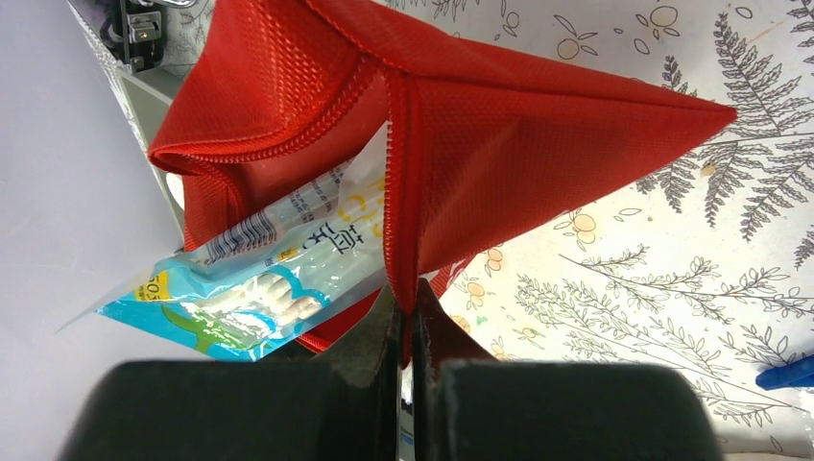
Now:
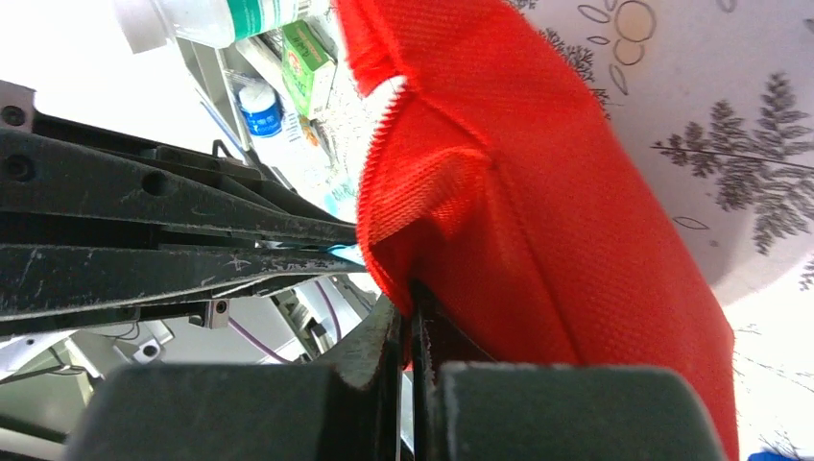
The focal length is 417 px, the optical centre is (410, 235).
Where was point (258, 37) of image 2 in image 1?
hidden
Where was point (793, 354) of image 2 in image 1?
[733, 275]
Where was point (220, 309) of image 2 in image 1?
hidden
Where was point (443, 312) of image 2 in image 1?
on the gripper
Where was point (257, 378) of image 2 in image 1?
on the gripper
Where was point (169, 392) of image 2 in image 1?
on the gripper
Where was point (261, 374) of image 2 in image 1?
on the gripper
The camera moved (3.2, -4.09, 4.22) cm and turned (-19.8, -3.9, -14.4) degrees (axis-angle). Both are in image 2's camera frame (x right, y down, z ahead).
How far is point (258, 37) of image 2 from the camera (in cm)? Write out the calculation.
In image 1: hidden, so can't triangulate
Estimated depth ≈ 33.0 cm
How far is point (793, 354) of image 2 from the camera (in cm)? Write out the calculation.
In image 1: (733, 275)
Lens distortion: small
Without the rotation = (733, 275) rotated by (19.8, 3.9, 14.4) degrees = (775, 217)
Parallax in y = 217 − 354 = -137 px
Pixels from centre = 217 − 235 = -18 px
Depth = (focal length × move down − pixels from centre × move ahead) / parallax = (417 × (-4.09) − (-18) × 4.22) / (-137) = (-1705.53 − (-75.96)) / (-137) = -1629.57 / (-137) = 11.9 cm
